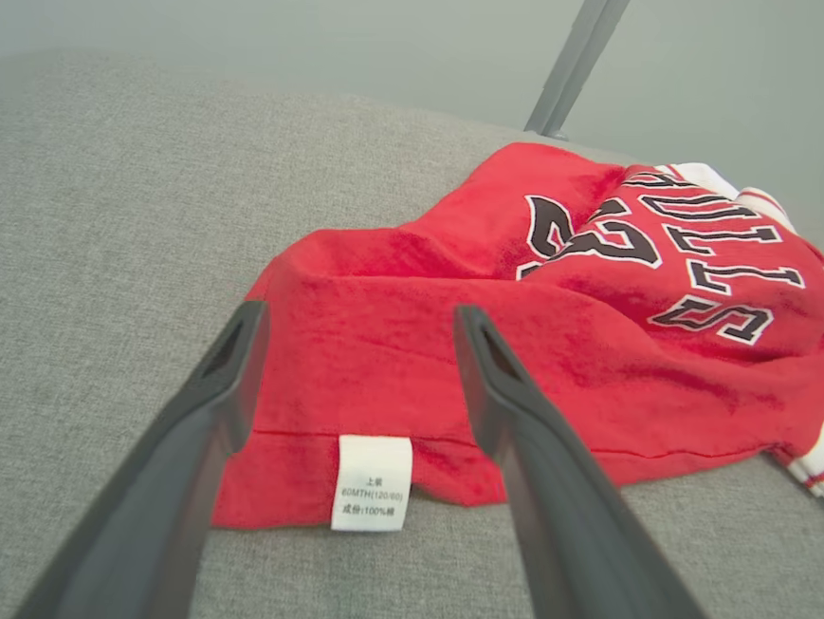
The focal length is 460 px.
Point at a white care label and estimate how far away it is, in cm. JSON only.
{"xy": [375, 457], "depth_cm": 15.4}
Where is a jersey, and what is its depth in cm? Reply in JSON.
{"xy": [649, 319], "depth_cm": 21.9}
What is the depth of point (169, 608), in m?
0.060
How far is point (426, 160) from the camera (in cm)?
32.4
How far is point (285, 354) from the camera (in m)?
0.170
